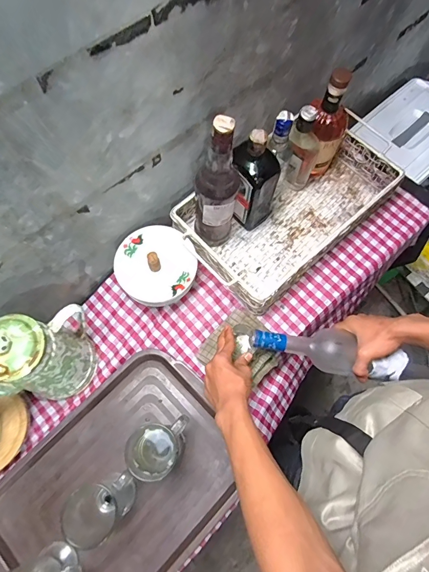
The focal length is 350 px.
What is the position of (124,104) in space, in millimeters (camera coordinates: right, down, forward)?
(-118, -239, 459)

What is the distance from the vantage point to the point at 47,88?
0.373 meters

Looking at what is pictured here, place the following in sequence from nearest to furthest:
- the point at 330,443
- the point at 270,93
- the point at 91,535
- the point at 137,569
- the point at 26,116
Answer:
the point at 26,116 → the point at 330,443 → the point at 91,535 → the point at 137,569 → the point at 270,93

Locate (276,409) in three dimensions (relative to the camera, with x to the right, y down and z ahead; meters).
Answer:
(0.120, 0.238, 0.675)

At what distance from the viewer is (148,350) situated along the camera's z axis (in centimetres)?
67.8

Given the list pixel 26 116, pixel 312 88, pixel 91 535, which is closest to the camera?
pixel 26 116

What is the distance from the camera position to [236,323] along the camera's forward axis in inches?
25.87

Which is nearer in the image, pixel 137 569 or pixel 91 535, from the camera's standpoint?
pixel 91 535

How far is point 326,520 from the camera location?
1.310 feet

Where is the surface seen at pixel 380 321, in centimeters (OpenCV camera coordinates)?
(26.4, 5.6, 55.7)

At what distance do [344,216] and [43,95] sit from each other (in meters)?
0.600

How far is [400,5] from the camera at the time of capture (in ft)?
2.613

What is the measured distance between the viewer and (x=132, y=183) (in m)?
0.580

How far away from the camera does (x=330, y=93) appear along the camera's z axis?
61.7 centimetres

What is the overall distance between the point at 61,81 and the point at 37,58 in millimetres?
34

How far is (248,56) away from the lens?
1.807 ft

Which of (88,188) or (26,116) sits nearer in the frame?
(26,116)

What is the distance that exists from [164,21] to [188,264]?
0.363 m

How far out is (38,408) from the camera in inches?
25.80

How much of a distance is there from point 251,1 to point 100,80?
0.243 meters

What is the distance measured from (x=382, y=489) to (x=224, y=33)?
577mm

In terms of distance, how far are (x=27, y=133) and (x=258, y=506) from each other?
0.471m

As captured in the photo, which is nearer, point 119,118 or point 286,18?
point 119,118
